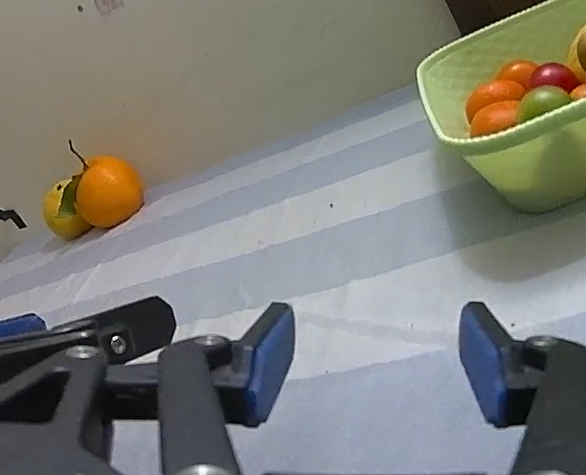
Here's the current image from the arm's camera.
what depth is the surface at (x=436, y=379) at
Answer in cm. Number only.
21.2
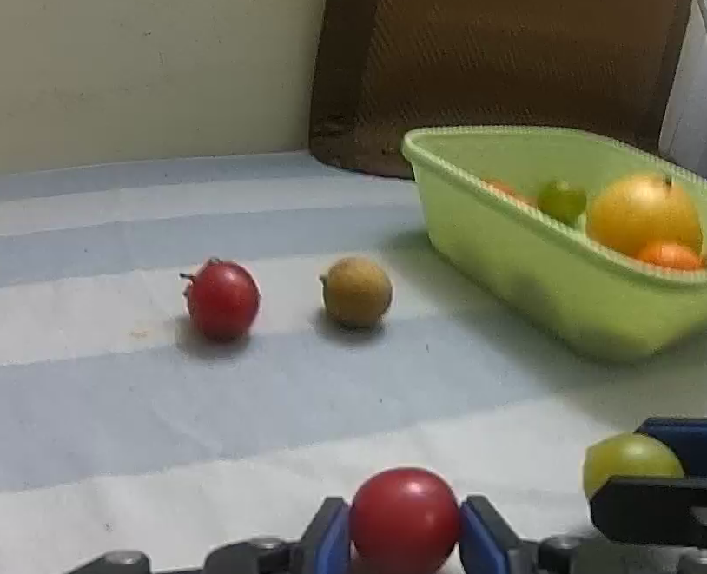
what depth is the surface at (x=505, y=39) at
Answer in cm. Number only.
48.9
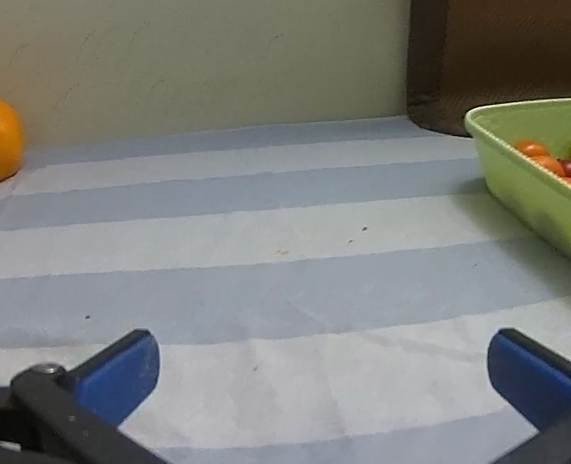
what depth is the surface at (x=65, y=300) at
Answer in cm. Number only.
28.0
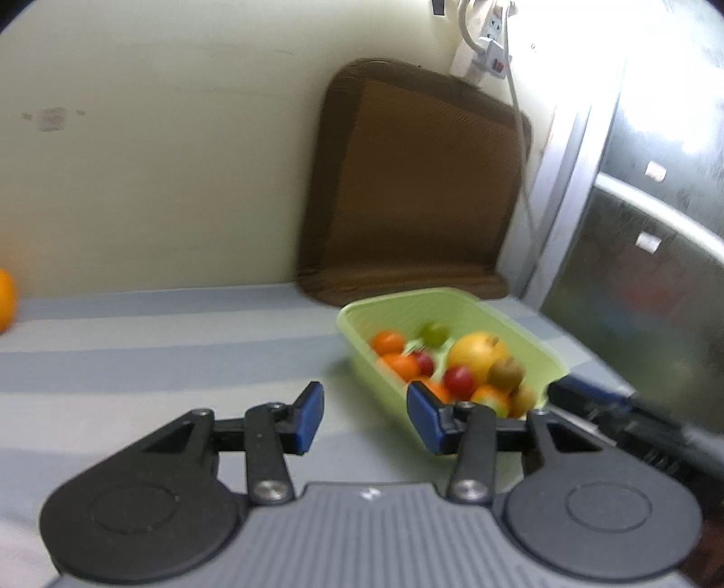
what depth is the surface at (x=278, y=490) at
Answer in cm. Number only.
6.0
